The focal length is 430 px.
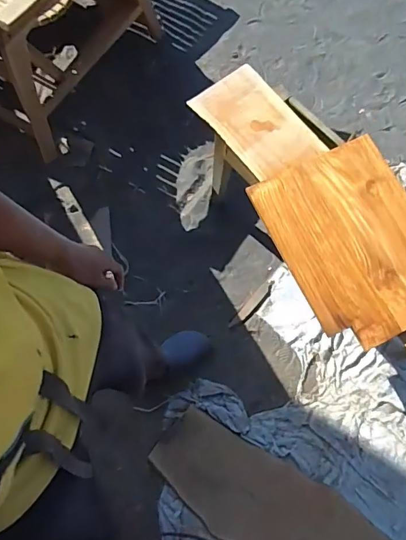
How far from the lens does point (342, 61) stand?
5.516ft

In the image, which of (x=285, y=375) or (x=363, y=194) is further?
(x=285, y=375)

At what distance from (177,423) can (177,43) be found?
1485 mm

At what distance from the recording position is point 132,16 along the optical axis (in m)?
1.651

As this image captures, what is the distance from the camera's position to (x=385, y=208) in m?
1.029

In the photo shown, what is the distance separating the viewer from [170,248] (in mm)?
1527

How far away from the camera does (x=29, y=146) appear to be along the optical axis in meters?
1.611

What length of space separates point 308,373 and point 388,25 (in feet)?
4.748

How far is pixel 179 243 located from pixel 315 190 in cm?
60.7

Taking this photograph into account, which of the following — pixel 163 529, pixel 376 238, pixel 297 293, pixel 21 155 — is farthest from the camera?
pixel 21 155

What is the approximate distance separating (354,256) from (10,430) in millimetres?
837

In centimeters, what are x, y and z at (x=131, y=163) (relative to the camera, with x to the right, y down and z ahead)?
(-25.9, -39.5, 164.0)

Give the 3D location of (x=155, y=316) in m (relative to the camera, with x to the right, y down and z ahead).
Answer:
(-0.150, 0.155, 1.438)

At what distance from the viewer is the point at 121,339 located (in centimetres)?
71.0

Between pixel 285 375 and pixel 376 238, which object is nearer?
pixel 376 238

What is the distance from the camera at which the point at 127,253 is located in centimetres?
152.4

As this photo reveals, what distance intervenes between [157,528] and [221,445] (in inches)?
11.06

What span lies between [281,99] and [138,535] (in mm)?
1285

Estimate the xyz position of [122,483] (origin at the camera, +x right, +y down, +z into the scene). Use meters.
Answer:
(-0.233, 0.632, 1.296)

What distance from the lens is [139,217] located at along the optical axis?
62.27 inches

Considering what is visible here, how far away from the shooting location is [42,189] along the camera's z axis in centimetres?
166.4

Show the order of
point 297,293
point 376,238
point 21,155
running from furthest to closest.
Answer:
point 21,155
point 297,293
point 376,238

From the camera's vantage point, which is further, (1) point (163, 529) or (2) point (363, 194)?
(1) point (163, 529)
